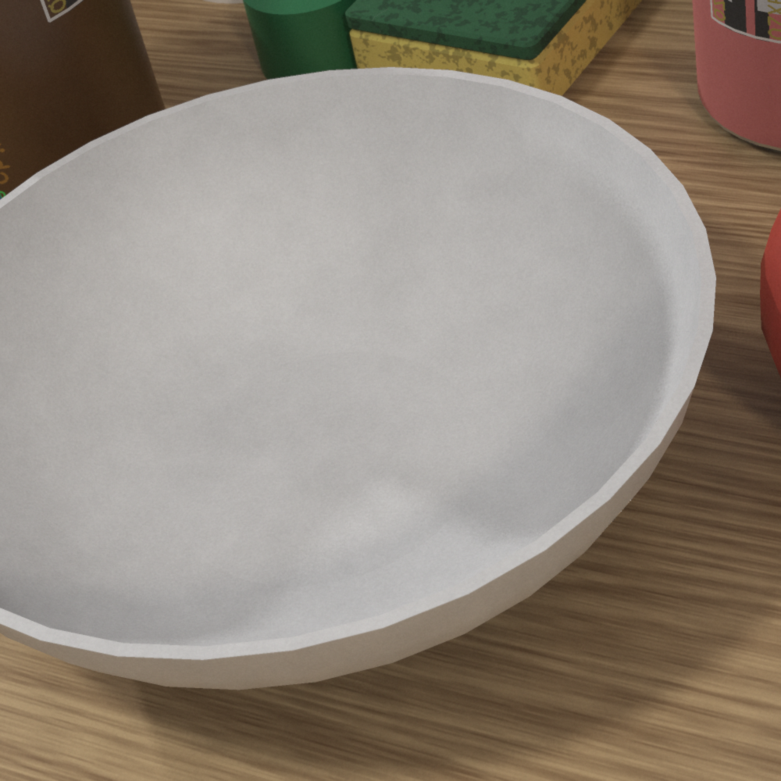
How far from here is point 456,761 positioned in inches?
13.06

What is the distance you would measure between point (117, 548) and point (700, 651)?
13.6cm

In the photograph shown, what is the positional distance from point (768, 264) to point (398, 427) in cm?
9.9

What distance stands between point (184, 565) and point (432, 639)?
0.294ft

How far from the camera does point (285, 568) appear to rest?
0.372 m

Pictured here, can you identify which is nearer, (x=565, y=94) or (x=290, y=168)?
(x=290, y=168)

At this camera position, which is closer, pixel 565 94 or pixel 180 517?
pixel 180 517

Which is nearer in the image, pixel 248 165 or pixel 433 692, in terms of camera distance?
pixel 433 692

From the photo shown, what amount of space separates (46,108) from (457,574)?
0.588 feet

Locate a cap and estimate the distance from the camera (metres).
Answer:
(301, 36), 0.508 metres

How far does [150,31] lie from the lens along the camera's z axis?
1.860 ft

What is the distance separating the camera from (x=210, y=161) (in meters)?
0.435

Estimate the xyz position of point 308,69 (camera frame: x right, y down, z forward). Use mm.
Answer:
(-26, -100, 516)

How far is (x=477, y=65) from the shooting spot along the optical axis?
1.585 feet

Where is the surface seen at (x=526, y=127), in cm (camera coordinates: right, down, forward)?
(3.4, -6.5, 41.0)

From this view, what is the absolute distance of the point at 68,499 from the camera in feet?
1.283

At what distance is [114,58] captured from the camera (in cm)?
45.3

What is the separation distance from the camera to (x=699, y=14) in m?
0.448
